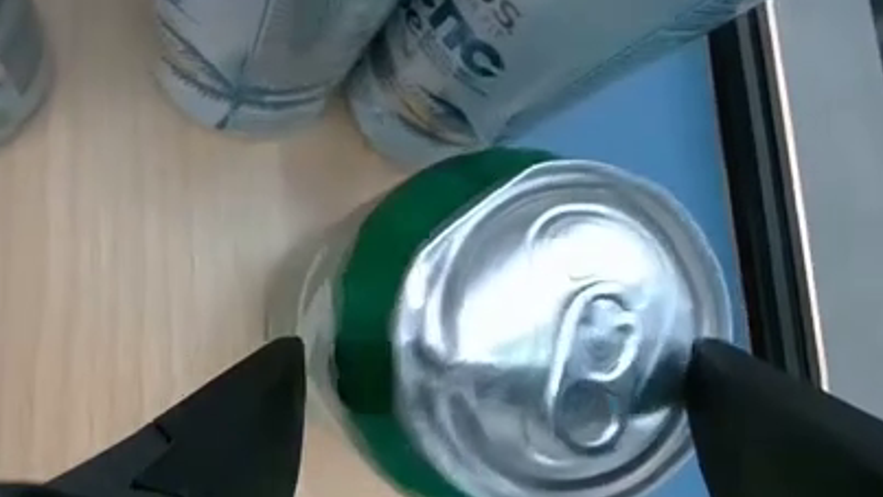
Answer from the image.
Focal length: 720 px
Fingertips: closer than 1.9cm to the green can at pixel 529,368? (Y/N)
Y

